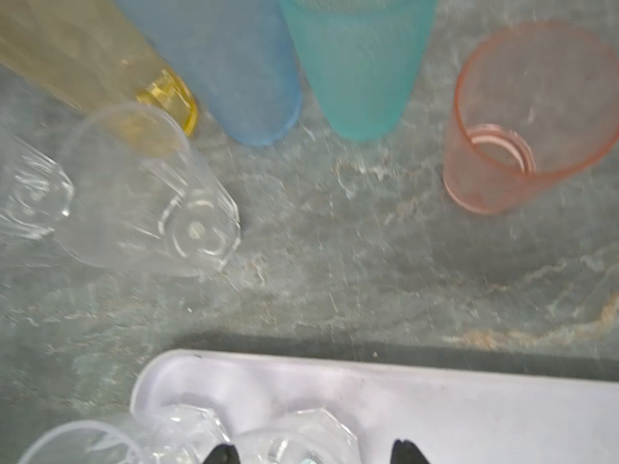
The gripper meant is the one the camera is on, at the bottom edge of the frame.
- Robot, how far forward along the approach axis is the lilac tray located at (576, 437) from your fingertips?
- 7.1 cm
- The lilac tray located at (576, 437), left of the hand or right of it?
- right
